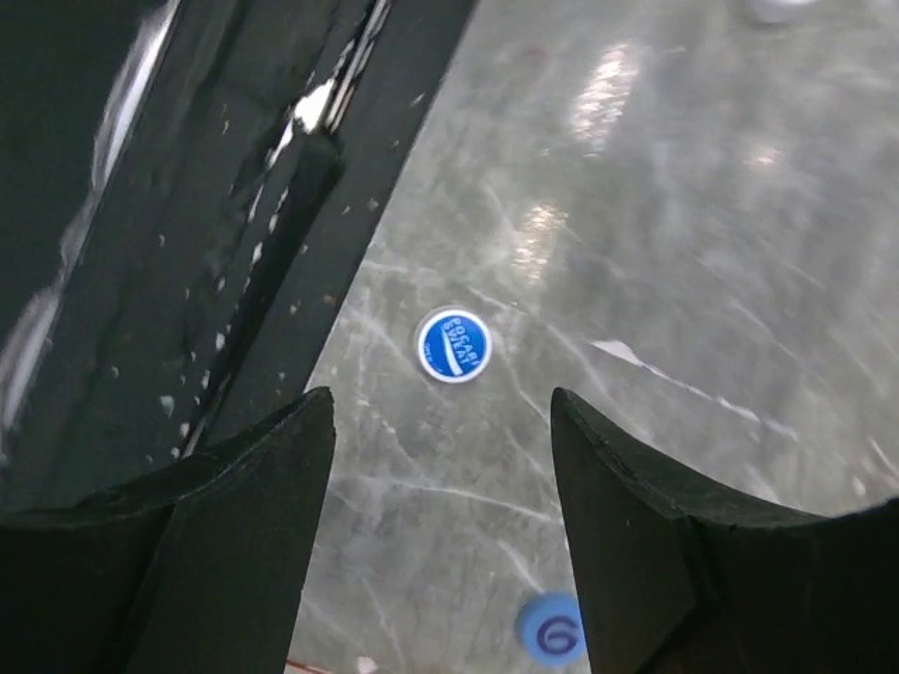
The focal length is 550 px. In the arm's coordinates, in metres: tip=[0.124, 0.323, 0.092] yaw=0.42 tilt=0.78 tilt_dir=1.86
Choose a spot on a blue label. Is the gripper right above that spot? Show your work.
Blue label: at (454, 347)
Spot straight below the gripper: (425, 359)
Gap right in the image ≈ 0.012 m
Gap up in the image ≈ 0.005 m
Image right, in the arm's axes = (cos(yaw), sin(yaw)) = (cos(0.42), sin(0.42)) = (0.913, 0.408)
Image up, in the arm's axes = (-sin(yaw), cos(yaw)) = (-0.408, 0.913)
Move = gap right * image right + gap up * image up = 0.012 * (0.913, 0.408) + 0.005 * (-0.408, 0.913) = (0.009, 0.009) m
New position = tip + move = (0.124, 0.323) + (0.009, 0.009) = (0.133, 0.332) m
Length of the move = sqrt(0.009^2 + 0.009^2) = 0.013 m
Lined up (within 0.02 m)? 0.013 < 0.02, so yes
